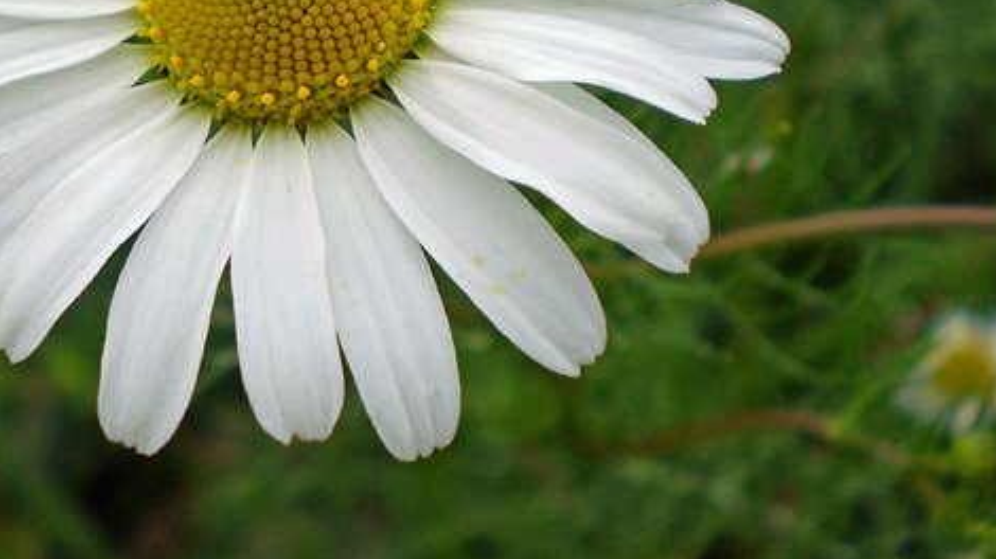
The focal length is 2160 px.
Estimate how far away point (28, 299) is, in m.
0.088
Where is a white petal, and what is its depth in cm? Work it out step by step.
Location: (384, 305)
Endpoints: (329, 123), (431, 449)
Size in the image = √((431 - 329)² + (449 - 123)²) = 342 px
True size ≈ 1.4 cm
Depth = focal length · true size / size in the image = 2160 · 1.4 / 342 = 8.8 cm
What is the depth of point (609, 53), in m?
0.087
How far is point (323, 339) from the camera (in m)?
0.085
